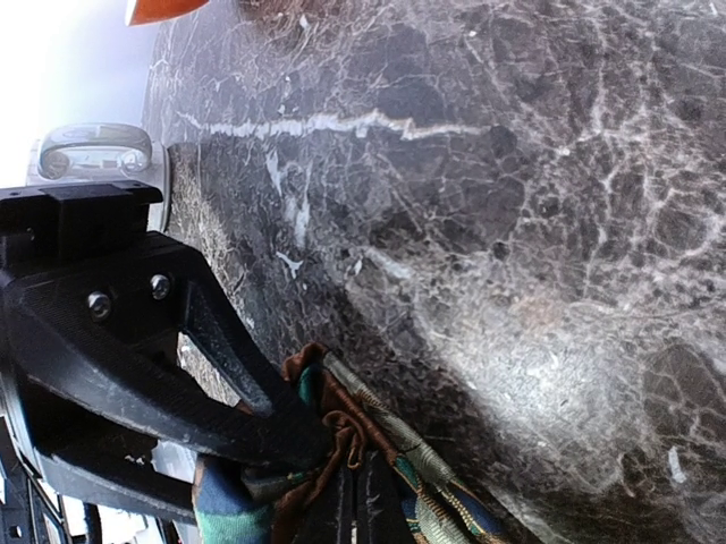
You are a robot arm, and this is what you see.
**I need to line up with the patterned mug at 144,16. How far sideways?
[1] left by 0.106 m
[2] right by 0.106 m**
1

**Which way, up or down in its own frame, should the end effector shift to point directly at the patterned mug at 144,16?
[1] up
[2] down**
1

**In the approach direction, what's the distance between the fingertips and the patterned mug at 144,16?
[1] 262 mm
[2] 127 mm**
2

